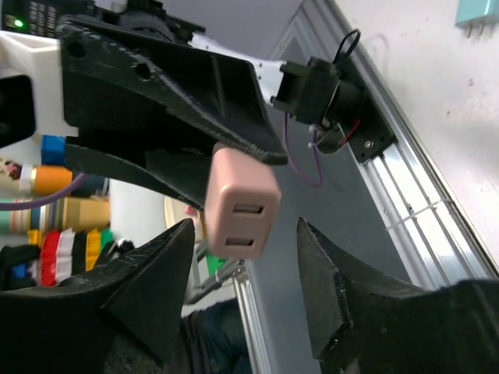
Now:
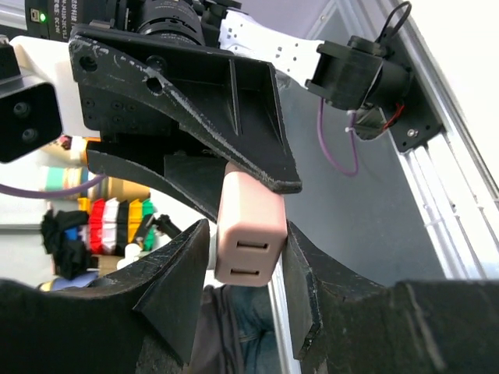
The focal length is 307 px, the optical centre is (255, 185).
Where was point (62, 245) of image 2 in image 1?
[8, 284]
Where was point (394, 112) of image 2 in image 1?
[351, 126]
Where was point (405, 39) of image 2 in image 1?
[356, 62]
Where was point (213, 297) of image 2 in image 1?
[181, 326]
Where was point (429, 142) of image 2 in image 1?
[384, 152]
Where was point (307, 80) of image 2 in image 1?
[272, 97]
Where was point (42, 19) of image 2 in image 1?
[18, 25]
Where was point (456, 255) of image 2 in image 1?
[416, 254]
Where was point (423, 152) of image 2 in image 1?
[380, 161]
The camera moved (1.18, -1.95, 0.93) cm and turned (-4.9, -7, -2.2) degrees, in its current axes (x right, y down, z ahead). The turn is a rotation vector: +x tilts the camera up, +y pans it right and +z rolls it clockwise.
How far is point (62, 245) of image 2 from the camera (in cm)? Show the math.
In image 1: (8, 284)
Lens distortion: small
With the camera's turn undone = (8, 284) rotated by (4.9, 7, 2.2) degrees = (66, 241)
Parallax in x = 66 - 62 = 4 px, too small to triangulate
Depth: about 178.7 cm
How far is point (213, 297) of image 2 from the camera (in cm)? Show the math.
In image 1: (181, 326)
Lens distortion: small
With the camera's turn undone = (181, 326) rotated by (4.9, 7, 2.2) degrees = (217, 291)
Parallax in y = 291 - 297 = -6 px, too small to triangulate
Depth: about 115.7 cm
